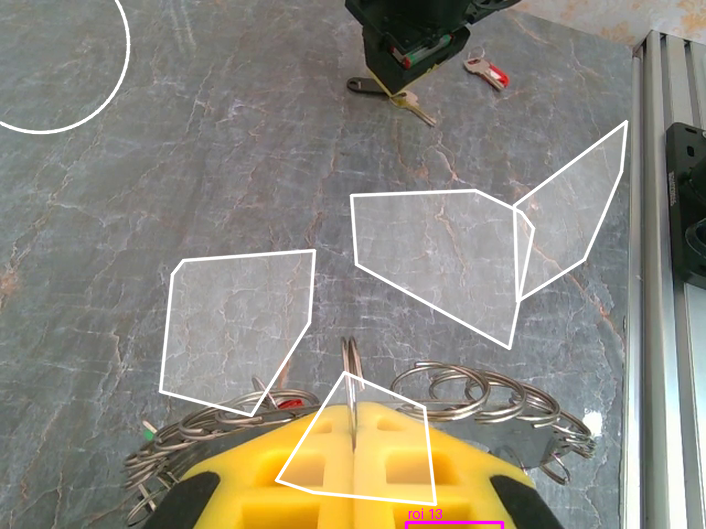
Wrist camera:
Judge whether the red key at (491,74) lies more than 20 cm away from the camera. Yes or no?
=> yes
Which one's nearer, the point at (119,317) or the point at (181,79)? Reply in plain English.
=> Checking the point at (119,317) against the point at (181,79), the one with less depth is the point at (119,317).
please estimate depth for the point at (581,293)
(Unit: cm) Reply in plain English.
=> The estimated depth of the point at (581,293) from the camera is 29.8 cm.
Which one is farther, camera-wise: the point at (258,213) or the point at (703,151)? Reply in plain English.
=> Looking at the point at (258,213) and the point at (703,151), the one further back is the point at (703,151).
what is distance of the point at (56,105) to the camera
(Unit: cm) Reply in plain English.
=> The camera's distance to the point at (56,105) comes out to 33.7 cm.
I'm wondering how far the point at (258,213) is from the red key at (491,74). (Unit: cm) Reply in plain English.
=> Going straight from the red key at (491,74) to the point at (258,213) covers 29.3 cm.
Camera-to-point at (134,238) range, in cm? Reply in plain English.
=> The depth of the point at (134,238) is 27.7 cm.
